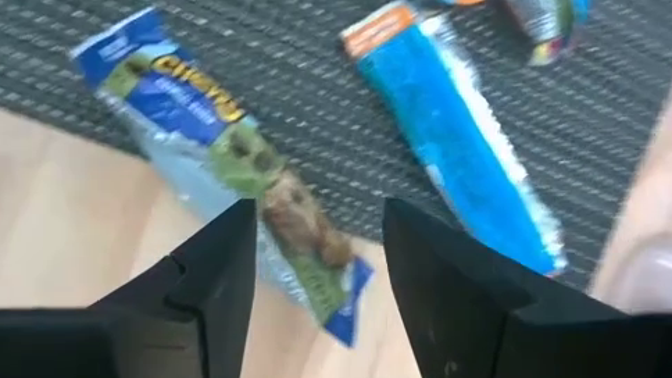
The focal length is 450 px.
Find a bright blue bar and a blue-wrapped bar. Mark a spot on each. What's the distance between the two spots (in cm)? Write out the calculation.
Bright blue bar: at (464, 136), depth ≈ 16.6 cm
Blue-wrapped bar: at (221, 186), depth ≈ 15.0 cm
Difference across the image ≈ 8.9 cm
Depth difference = 16.6 − 15.0 = 1.6 cm
Total distance = √(difference across the image² + depth difference²) = √(8.9² + 1.6²) = 9.0 cm
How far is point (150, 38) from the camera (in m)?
0.158
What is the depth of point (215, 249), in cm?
7.8
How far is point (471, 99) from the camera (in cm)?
16.4
